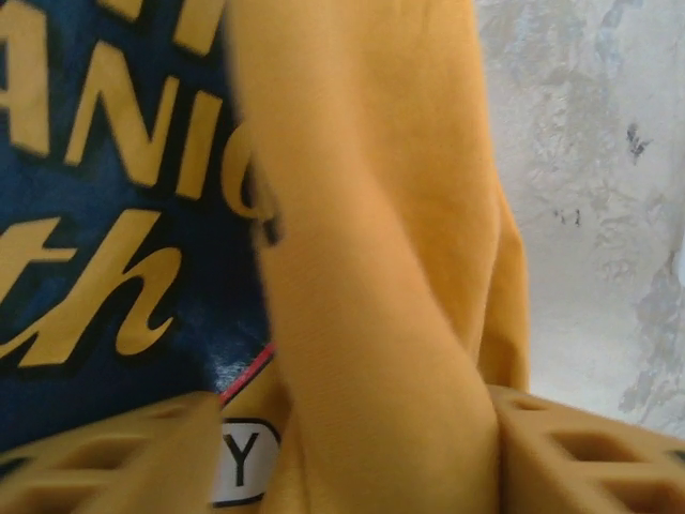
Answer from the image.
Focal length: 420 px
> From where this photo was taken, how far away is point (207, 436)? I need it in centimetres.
Roughly 8.6 cm
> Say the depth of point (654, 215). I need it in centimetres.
Roughly 31.0 cm
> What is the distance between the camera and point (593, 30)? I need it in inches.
Roughly 8.9 in
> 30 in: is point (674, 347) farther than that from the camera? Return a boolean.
False
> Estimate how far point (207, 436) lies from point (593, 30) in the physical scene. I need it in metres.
Roughly 0.270 m
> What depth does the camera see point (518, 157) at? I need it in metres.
Roughly 0.214 m
